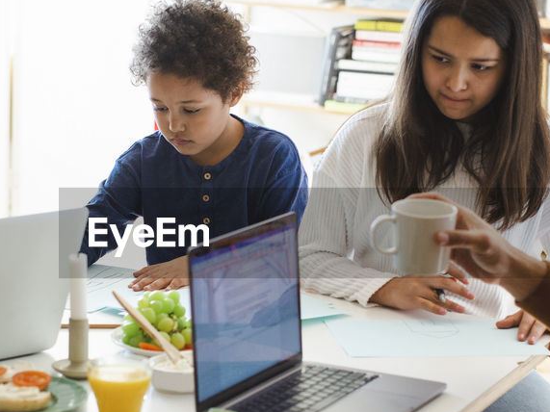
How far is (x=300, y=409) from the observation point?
161 centimetres

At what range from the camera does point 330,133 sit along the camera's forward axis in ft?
14.5

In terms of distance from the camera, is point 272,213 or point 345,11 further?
point 345,11

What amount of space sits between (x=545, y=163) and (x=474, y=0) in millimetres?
346

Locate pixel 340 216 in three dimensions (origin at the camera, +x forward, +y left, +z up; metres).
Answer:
(2.41, -0.13, -0.02)

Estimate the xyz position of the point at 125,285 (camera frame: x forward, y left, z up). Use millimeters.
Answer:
(2249, 273, -145)

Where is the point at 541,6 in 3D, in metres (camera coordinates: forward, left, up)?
(3.95, -0.84, 0.63)

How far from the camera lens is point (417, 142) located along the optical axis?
7.70 feet

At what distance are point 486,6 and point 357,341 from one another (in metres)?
0.69

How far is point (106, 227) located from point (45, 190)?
2.25 metres

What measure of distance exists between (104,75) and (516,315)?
9.10ft

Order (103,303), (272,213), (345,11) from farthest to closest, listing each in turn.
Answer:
1. (345,11)
2. (272,213)
3. (103,303)

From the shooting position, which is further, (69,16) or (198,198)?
(69,16)

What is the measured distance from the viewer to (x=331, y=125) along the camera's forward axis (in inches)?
176

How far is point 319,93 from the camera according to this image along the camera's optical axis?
4.24 m

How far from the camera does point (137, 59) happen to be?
262 centimetres

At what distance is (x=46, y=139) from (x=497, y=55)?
274 centimetres

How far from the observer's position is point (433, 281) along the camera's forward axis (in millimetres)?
2199

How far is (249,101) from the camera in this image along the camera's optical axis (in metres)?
4.35

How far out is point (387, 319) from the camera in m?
2.11

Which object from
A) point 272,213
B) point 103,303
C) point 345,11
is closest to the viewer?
point 103,303

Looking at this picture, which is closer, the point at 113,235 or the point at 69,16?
the point at 113,235

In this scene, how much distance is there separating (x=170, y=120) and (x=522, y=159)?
2.27 feet
